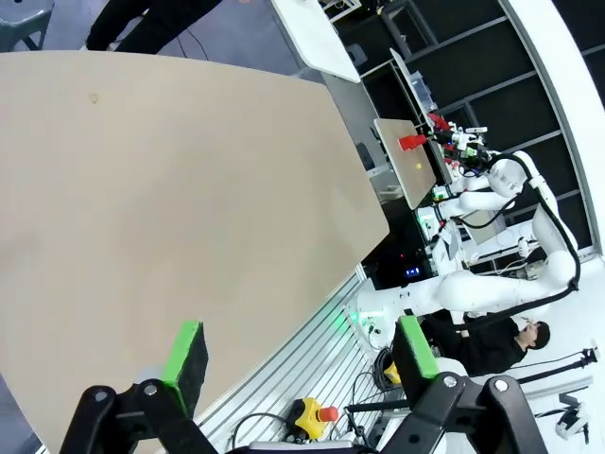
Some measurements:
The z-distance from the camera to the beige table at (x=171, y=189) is 20.2 in.
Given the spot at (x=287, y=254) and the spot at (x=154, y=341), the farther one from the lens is the spot at (x=287, y=254).
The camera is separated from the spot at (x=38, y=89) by 13.8 in.
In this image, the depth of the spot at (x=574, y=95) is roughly 126.4 in.
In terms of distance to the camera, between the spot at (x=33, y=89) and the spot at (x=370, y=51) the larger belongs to the spot at (x=370, y=51).
